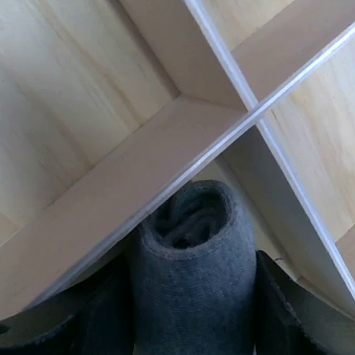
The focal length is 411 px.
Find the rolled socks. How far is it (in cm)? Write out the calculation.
Pixel: (193, 321)
Endpoints: (135, 306), (252, 302)
Apparent span = √((252 − 135)² + (306 − 302)²) = 117 px
Physical span ≈ 3.5 cm
Depth = focal length × physical span / apparent span = 411 × 3.5 / 117 = 12.3 cm
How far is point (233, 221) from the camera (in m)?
0.12
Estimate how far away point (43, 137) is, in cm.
12.7
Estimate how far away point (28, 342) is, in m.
0.06
